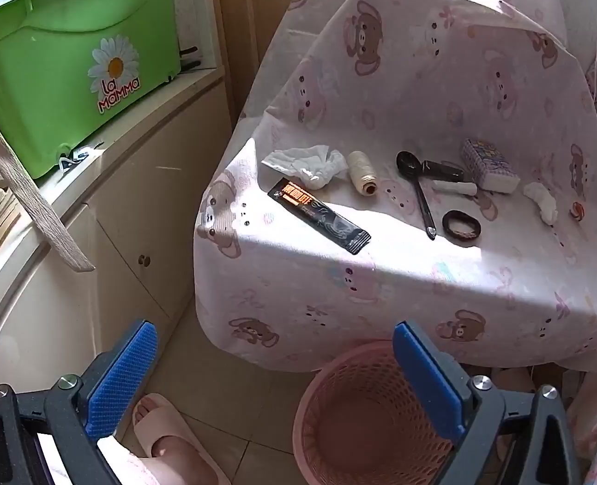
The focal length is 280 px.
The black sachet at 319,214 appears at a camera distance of 23.4 centimetres.
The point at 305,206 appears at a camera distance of 24.1 centimetres.
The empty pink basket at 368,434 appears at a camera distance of 45.5 centimetres.
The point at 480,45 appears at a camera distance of 22.4 centimetres.
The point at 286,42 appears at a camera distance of 32.5 centimetres.
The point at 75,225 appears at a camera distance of 28.2 centimetres.
